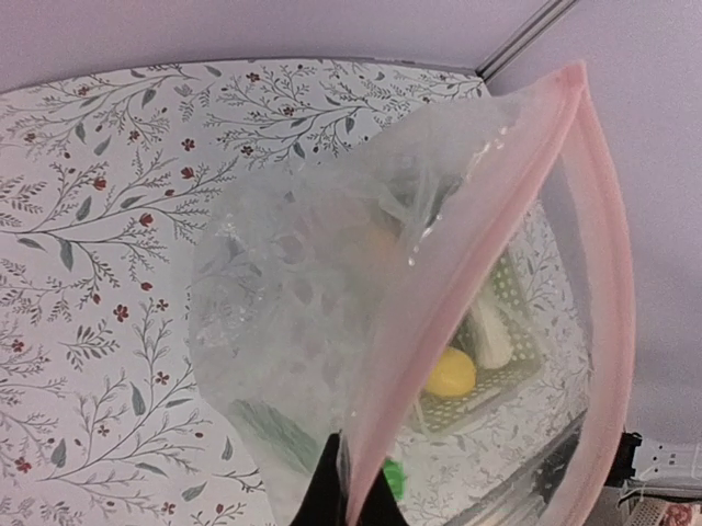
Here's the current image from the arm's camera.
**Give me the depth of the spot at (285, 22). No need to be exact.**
45 cm

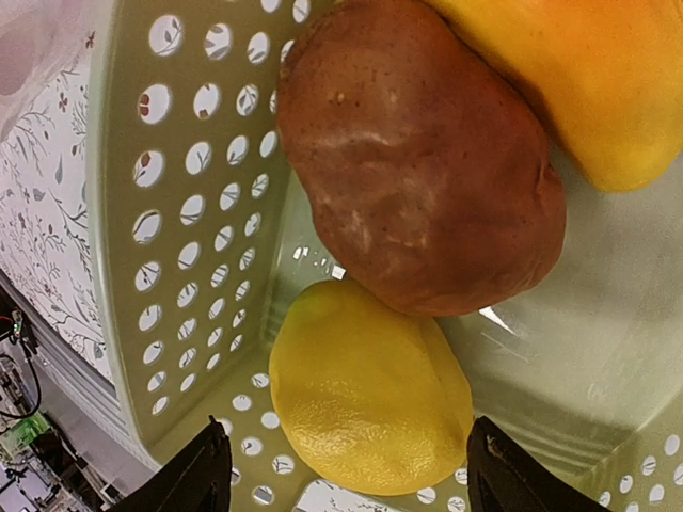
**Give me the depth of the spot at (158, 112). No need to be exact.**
7 cm

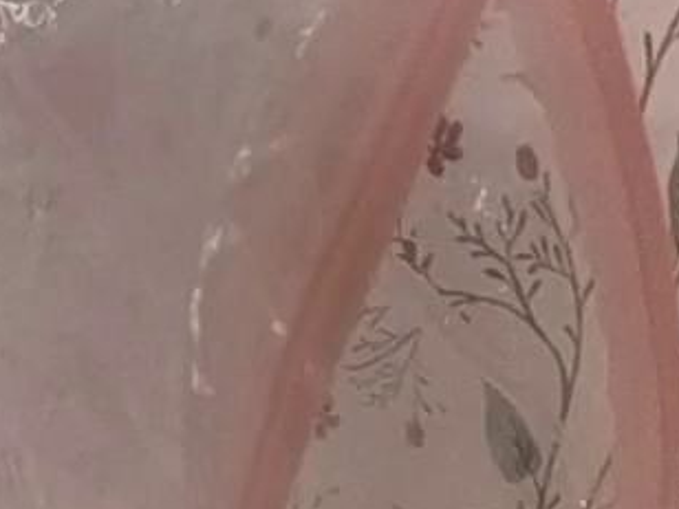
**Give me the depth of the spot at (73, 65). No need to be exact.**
36 cm

